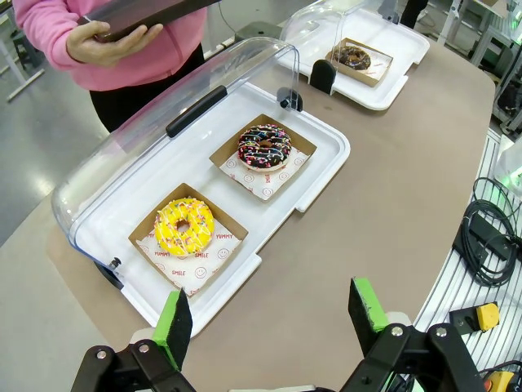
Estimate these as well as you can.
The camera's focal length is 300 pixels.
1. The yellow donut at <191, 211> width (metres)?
0.092 m
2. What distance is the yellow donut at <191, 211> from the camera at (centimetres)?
44.4 cm
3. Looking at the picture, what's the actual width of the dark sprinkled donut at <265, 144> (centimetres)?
9.0 cm
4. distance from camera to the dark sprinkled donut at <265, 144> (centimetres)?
49.7 cm
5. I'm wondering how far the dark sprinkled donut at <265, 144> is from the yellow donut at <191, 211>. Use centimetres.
16.9 cm
